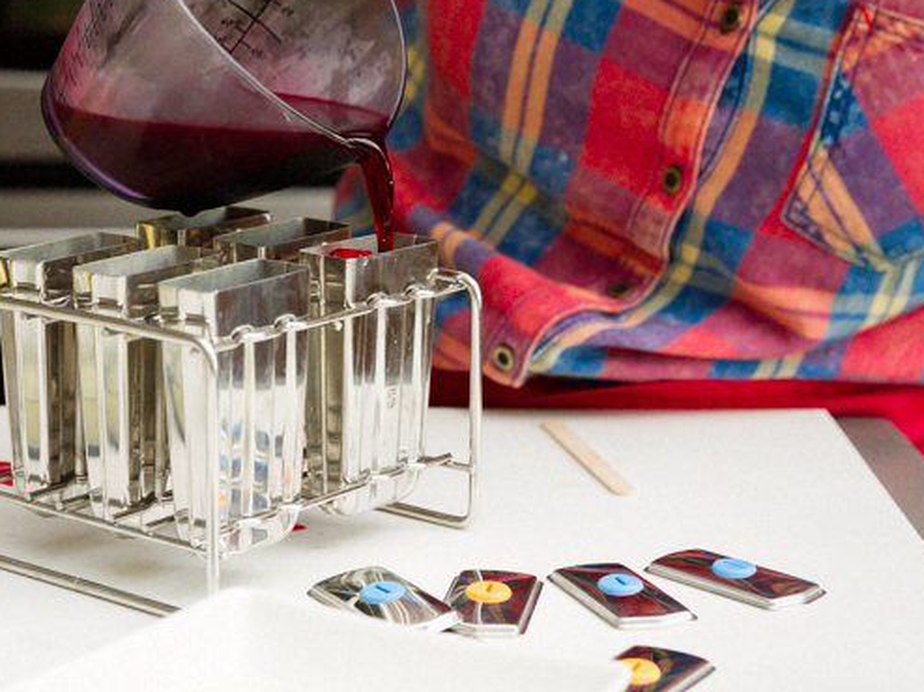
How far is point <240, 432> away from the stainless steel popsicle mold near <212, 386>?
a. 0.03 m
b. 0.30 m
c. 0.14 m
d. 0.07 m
a
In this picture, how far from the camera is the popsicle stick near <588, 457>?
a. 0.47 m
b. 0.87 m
b
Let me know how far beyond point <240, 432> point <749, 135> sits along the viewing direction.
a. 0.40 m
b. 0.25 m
b
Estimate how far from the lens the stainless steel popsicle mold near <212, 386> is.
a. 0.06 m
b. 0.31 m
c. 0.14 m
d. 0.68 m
d
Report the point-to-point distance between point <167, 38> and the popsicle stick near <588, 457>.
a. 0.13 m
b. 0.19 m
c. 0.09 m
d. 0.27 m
d
